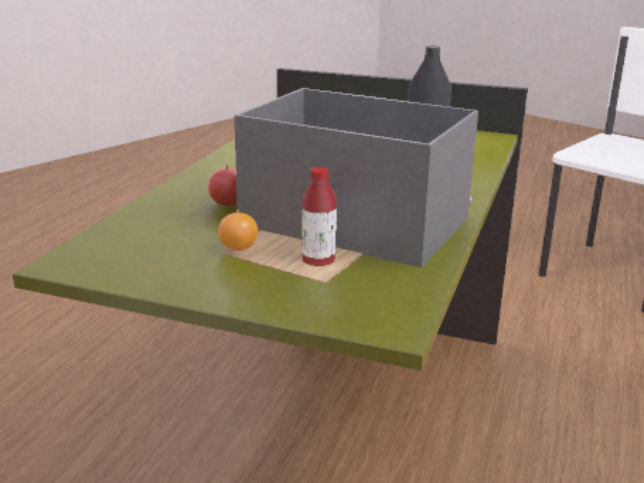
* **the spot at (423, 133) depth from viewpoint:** 1.50 m
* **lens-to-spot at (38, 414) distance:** 2.00 m
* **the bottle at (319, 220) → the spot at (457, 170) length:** 0.30 m
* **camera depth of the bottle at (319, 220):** 1.28 m
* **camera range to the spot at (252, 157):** 1.40 m
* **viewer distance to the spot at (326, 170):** 1.27 m
